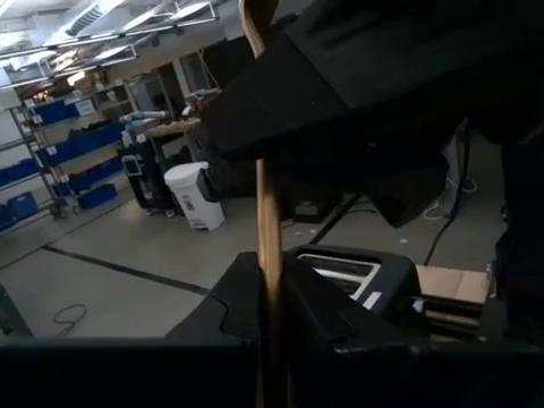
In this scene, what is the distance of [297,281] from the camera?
84 millimetres

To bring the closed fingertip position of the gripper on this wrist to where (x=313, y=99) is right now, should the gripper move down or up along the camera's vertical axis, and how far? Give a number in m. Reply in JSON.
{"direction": "up", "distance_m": 0.043}

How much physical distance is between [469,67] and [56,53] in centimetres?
657.8

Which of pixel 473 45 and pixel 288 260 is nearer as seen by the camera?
pixel 473 45

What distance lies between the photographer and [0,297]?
7.329 ft

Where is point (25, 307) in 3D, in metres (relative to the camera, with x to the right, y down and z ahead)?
(-2.180, 0.918, 3.031)

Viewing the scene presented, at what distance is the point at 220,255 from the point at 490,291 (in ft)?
8.483

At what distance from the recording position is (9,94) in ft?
16.649

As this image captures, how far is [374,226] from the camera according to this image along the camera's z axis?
2881mm

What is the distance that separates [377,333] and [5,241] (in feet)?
20.481

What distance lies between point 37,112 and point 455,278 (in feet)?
19.042

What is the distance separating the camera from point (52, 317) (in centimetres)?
277.9

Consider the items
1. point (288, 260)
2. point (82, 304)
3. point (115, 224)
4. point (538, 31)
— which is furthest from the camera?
point (115, 224)

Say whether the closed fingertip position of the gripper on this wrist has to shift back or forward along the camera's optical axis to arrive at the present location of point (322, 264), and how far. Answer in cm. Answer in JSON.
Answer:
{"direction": "forward", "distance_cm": 49.5}

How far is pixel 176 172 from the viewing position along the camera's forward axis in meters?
3.506

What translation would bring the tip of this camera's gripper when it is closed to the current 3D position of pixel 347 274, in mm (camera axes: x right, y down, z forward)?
(111, 86, 450)

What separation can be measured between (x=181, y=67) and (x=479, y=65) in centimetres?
580.2

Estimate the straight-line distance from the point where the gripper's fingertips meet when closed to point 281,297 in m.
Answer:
0.021

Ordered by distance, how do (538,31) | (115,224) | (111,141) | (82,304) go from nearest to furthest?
(538,31) → (82,304) → (115,224) → (111,141)

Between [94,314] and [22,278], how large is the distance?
166.0cm

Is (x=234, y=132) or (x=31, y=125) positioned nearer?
(x=234, y=132)

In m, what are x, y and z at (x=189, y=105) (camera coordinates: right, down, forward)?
(-0.981, -1.164, 4.294)

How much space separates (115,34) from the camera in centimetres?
534.5

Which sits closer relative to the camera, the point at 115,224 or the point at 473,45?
the point at 473,45

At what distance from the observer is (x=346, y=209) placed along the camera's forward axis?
328.6 centimetres

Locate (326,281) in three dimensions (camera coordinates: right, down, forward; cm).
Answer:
(1.2, 1.8, 8.6)

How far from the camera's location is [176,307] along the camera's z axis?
2.498 m
